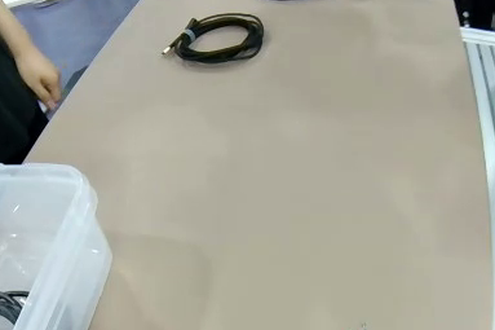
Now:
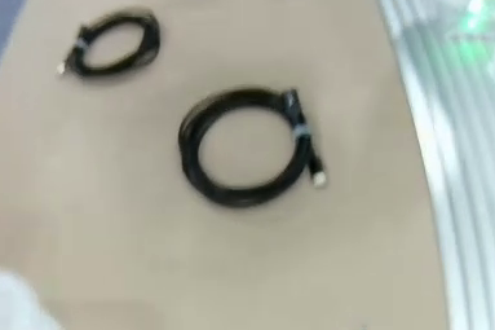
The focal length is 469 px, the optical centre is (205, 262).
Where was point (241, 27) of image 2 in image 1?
[337, 45]
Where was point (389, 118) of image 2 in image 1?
[460, 137]
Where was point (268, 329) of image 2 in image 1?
[311, 292]
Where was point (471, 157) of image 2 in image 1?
out of view
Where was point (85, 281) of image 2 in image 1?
[144, 221]
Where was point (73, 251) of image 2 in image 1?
[139, 195]
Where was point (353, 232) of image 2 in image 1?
[411, 223]
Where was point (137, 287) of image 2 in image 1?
[193, 234]
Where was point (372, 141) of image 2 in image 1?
[442, 152]
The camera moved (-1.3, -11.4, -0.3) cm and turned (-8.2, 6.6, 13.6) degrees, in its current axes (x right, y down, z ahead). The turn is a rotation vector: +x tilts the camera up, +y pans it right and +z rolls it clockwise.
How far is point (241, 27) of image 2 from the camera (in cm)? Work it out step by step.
Match in image 1: (337, 45)
Lens distortion: too large to triangulate
Depth ≈ 58.2 cm
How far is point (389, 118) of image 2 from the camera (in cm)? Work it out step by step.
Match in image 1: (460, 137)
Lens distortion: too large to triangulate
Depth ≈ 48.2 cm
